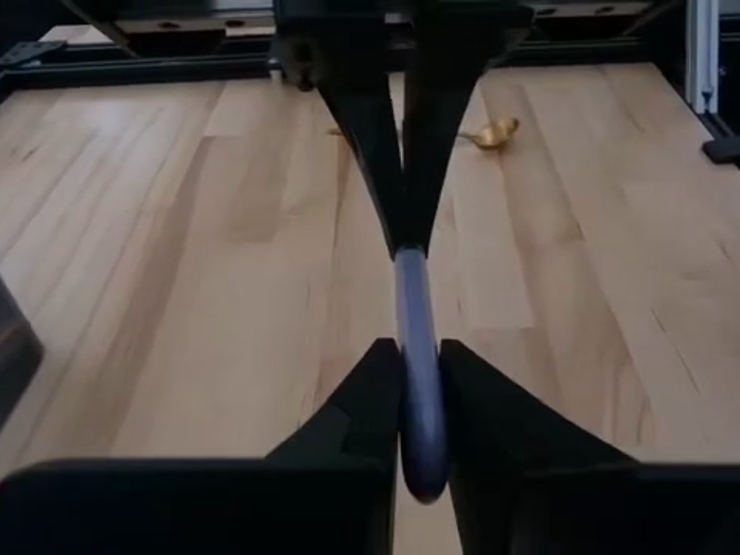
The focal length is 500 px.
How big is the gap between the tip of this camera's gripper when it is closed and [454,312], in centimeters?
21.9

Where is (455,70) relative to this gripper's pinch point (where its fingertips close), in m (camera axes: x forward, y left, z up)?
(0.043, -0.014, 0.083)

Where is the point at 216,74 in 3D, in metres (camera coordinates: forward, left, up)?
(0.563, 0.172, 0.227)

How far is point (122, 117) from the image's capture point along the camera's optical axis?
519mm

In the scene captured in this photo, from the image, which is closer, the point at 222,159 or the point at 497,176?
the point at 497,176

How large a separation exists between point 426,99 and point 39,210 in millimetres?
398

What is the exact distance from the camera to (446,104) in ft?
0.513

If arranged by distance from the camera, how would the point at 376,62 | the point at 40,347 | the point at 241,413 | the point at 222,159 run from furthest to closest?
1. the point at 222,159
2. the point at 40,347
3. the point at 241,413
4. the point at 376,62

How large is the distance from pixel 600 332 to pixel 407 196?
0.207 meters

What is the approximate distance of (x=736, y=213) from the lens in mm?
373

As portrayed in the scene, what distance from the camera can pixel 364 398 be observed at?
76 millimetres

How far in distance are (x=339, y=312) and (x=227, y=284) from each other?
0.279 feet

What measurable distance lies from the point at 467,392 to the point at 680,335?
284mm

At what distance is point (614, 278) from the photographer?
336 mm

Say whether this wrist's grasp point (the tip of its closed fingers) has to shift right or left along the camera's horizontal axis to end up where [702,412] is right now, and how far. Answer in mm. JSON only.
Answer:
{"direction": "right", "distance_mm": 170}

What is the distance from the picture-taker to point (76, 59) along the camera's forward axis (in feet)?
1.925

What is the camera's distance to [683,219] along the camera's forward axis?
1.220 feet

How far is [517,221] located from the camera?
0.380 metres

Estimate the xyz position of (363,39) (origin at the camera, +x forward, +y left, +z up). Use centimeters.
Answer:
(14.4, 0.2, 6.8)

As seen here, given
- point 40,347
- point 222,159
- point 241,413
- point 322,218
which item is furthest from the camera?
point 222,159

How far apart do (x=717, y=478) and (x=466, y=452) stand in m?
0.048

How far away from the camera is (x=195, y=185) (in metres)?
0.431

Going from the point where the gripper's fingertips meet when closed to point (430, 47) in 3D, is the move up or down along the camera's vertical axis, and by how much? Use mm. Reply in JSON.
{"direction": "up", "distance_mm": 88}

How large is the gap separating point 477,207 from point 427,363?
315 mm

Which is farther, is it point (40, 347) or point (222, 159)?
point (222, 159)

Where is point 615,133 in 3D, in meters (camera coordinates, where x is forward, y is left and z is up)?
(0.454, -0.226, 0.132)
